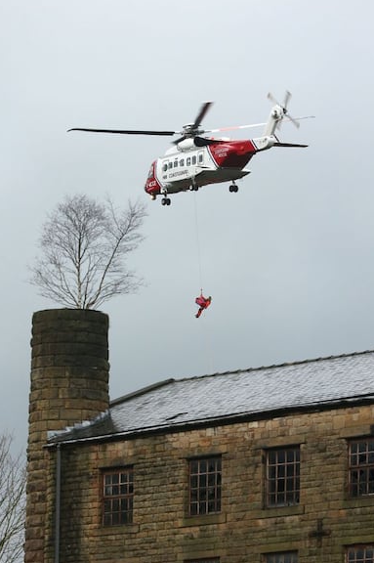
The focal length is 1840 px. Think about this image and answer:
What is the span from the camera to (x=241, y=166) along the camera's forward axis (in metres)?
65.2

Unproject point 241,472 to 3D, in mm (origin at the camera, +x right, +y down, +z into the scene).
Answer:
(1515, 5288, 50951)

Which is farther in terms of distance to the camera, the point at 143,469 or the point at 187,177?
the point at 187,177

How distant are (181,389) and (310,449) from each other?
982 centimetres

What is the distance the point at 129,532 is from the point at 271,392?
576 centimetres

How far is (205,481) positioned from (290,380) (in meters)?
4.37

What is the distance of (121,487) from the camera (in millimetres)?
53911

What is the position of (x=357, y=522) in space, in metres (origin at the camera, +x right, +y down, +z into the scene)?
(4.47, 6.30, 48.18)

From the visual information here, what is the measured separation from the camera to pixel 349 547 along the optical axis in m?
48.3

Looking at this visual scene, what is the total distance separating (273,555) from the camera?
49863 mm

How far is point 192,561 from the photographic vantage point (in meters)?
51.6

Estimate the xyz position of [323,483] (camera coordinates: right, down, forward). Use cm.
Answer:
(365, 539, 4914)

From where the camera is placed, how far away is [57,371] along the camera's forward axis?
190 feet

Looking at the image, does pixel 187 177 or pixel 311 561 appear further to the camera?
pixel 187 177

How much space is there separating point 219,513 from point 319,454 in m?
3.78

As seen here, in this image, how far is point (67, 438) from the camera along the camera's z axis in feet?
184

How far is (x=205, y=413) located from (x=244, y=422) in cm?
224

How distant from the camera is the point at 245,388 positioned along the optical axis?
5520 cm

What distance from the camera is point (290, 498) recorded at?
1974 inches

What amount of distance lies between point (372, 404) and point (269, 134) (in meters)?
18.7

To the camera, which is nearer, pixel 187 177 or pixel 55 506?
pixel 55 506
